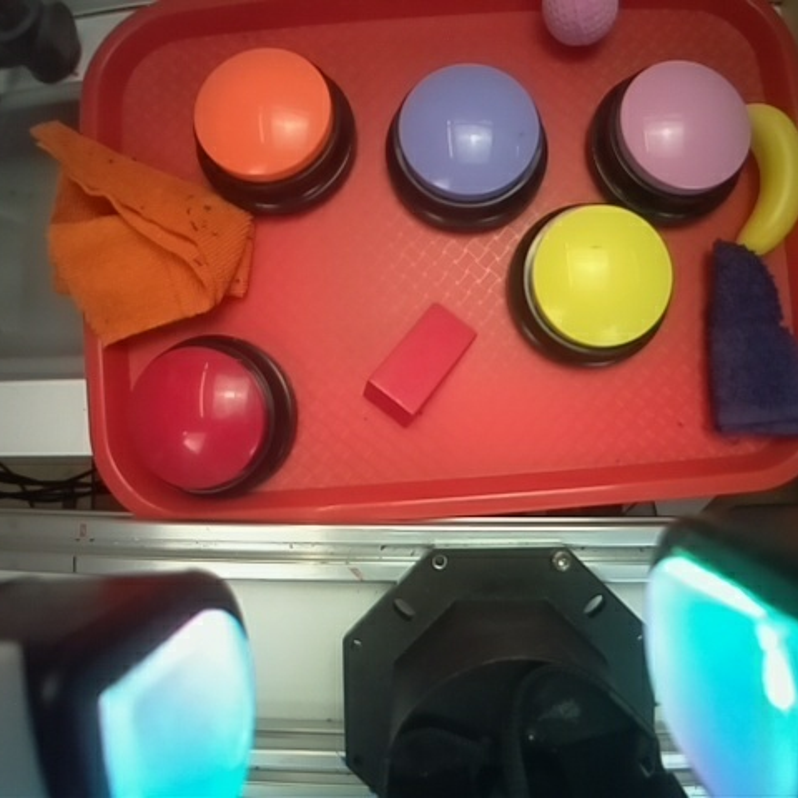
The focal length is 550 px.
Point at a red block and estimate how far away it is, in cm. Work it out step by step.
Location: (419, 364)
Endpoints: (383, 409), (454, 315)
Span in pixels = √((454 - 383)² + (409 - 315)²) = 118 px
Physical span ≈ 6.3 cm
Distance = focal length × physical span / span in pixels = 550 × 6.3 / 118 = 29.4 cm
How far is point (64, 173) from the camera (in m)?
0.265
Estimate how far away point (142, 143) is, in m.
0.301
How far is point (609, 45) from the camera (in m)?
0.309
